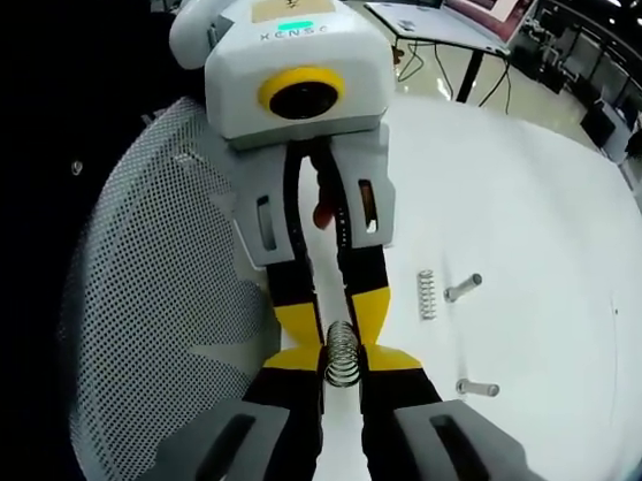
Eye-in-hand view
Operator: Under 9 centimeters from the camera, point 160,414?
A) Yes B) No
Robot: B)
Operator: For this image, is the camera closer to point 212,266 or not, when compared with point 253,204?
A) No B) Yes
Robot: A)
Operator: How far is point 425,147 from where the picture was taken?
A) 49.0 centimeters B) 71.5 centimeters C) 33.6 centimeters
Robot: C)
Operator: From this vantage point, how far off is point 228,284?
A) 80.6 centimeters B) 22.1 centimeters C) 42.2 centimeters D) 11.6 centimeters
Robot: B)
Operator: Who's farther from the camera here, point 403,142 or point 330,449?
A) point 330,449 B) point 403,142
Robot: B)
